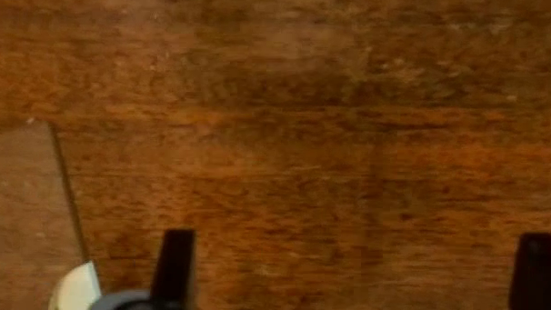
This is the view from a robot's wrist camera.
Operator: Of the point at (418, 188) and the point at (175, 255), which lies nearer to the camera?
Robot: the point at (175, 255)
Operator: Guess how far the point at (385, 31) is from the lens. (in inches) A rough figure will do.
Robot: approximately 9in
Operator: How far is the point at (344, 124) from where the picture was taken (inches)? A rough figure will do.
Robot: approximately 9in
